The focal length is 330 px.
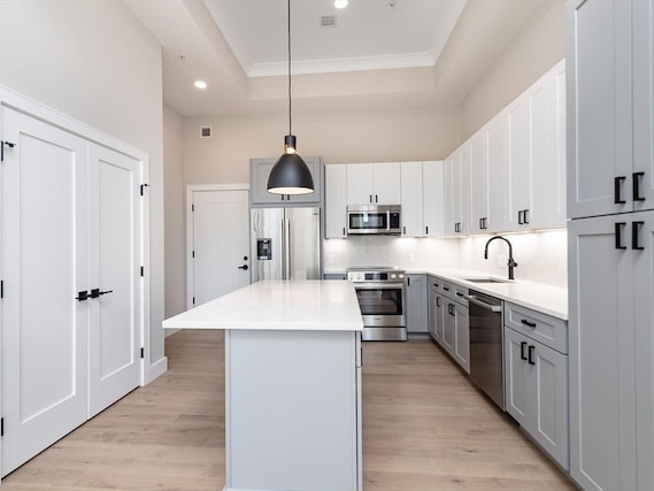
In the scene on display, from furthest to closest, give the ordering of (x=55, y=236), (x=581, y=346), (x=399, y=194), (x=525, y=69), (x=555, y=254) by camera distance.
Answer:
(x=399, y=194) > (x=525, y=69) > (x=555, y=254) > (x=55, y=236) > (x=581, y=346)

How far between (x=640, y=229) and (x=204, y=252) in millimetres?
5013

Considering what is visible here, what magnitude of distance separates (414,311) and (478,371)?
5.26ft

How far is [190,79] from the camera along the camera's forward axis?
398cm

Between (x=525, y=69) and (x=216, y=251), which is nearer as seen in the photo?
(x=525, y=69)

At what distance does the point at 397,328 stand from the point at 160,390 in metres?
2.78

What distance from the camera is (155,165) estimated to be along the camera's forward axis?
3.26 m

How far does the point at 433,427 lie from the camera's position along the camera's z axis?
7.59 feet

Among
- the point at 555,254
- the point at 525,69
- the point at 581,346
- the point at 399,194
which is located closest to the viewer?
the point at 581,346

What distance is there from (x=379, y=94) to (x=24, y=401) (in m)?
4.66

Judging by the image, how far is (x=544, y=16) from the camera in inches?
112

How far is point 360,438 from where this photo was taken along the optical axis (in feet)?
5.36

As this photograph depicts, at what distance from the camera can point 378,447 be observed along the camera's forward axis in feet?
6.82

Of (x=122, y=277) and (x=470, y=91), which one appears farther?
(x=470, y=91)

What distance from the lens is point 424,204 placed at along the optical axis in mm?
4594

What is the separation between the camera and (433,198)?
459cm

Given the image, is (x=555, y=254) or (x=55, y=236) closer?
(x=55, y=236)

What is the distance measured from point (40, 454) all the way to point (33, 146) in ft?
6.31

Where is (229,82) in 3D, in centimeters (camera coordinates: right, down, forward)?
(-121, -202, 404)

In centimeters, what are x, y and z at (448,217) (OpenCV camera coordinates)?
(163, -37, 443)

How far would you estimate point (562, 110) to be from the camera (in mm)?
2084

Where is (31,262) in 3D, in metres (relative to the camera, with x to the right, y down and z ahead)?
(-1.83, 0.11, 1.99)

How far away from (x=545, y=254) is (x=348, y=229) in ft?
7.72
